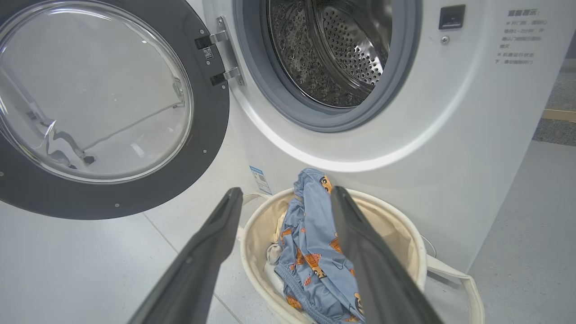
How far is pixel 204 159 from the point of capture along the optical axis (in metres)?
0.53

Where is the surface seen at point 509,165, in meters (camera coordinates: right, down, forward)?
(0.261, 0.004, 0.244)

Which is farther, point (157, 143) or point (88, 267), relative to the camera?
point (88, 267)

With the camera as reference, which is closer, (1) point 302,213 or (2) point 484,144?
(2) point 484,144

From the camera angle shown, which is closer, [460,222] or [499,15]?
[499,15]

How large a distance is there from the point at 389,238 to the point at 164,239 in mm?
738

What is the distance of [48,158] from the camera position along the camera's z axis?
1.130 ft

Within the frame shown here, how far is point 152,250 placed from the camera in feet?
2.43

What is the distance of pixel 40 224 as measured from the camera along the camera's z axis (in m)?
1.05

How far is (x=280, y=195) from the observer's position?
0.48 m

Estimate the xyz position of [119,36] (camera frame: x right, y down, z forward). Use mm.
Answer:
(-270, -206, 350)

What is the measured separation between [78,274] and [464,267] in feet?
3.60

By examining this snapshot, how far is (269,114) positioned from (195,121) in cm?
17.1

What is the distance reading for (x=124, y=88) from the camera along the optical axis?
378 mm

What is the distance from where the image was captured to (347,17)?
1.986 ft

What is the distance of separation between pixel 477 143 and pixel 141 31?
20.62 inches

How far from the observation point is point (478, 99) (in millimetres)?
230
